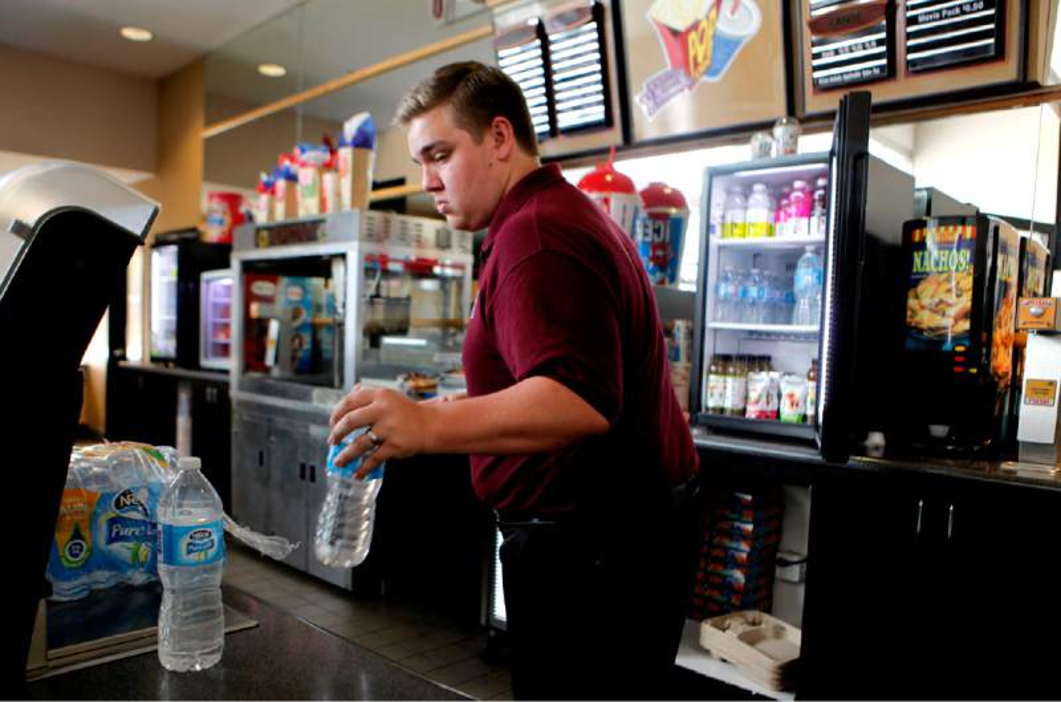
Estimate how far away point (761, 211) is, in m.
3.057
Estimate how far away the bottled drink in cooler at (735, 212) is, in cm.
313.1
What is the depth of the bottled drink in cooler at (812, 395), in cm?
289.2
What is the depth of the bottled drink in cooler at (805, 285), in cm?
296.1
